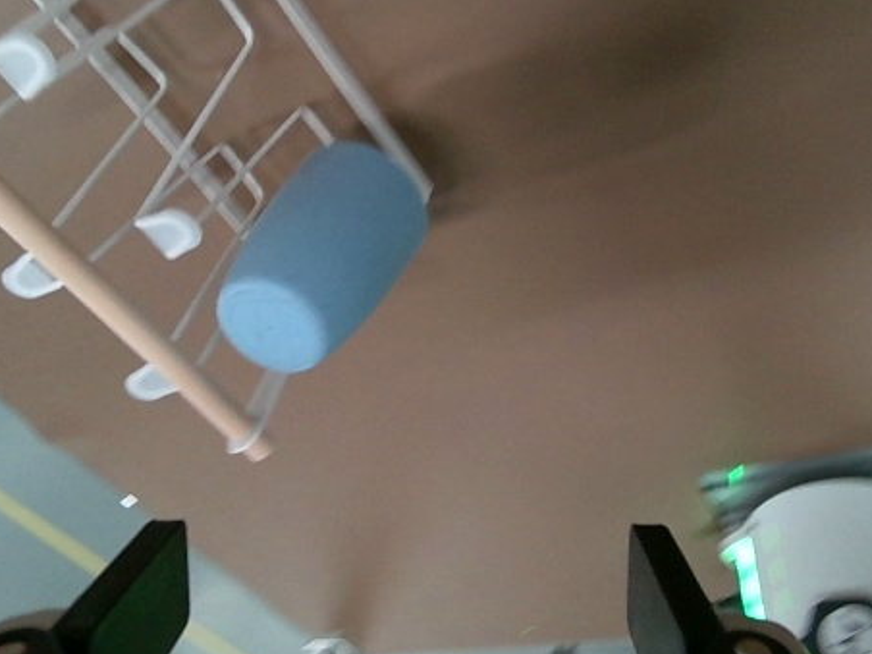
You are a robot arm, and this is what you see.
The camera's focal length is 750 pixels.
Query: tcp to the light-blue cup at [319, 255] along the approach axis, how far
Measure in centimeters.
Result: 16.2 centimeters.
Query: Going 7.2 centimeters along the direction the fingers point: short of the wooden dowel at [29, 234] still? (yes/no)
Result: Yes.
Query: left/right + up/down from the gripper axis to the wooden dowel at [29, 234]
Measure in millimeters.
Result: Left by 157 millimeters, up by 58 millimeters.
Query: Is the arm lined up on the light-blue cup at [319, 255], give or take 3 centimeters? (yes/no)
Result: No.
